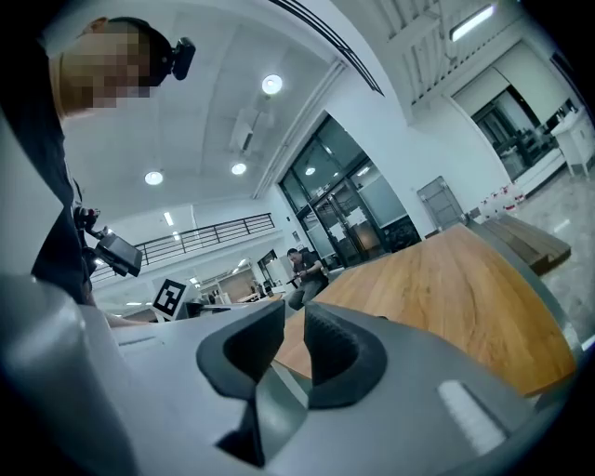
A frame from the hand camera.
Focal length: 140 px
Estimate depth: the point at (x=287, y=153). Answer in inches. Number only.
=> 176.7
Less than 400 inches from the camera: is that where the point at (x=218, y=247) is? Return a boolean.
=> True
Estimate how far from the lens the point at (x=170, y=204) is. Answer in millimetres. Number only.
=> 4168
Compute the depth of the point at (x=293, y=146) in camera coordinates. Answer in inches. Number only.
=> 166.6
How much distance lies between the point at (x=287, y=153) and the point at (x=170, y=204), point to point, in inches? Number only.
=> 184.6
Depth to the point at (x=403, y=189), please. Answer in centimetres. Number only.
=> 243.5
